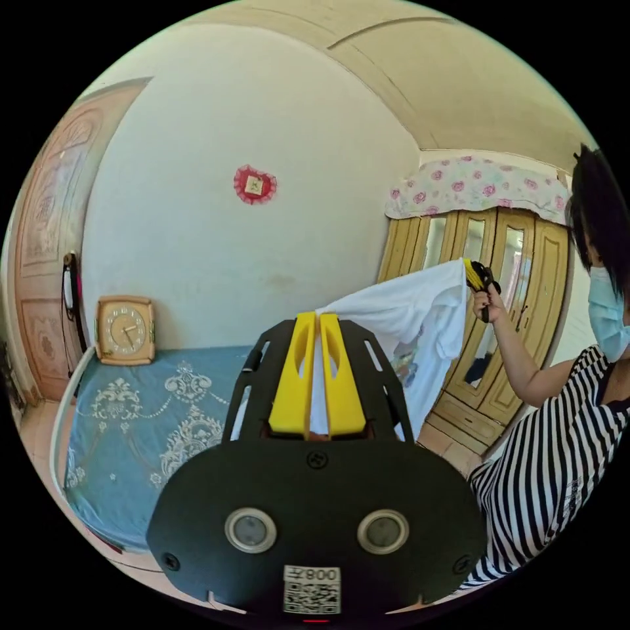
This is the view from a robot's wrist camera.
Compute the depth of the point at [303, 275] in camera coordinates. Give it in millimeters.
The point at [303, 275] has a depth from the camera of 1423 mm.

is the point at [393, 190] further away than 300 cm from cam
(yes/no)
no

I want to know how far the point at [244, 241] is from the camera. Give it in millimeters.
In camera coordinates, the point at [244, 241] has a depth of 1057 mm.

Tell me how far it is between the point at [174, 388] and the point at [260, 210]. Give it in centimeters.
The actual distance between the point at [174, 388] and the point at [260, 210] is close to 114.7 cm.

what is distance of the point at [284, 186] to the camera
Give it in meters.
The range from the camera to the point at [284, 186] is 1.059 m.

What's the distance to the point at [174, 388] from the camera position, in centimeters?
The distance from the camera to the point at [174, 388] is 70.2 cm.

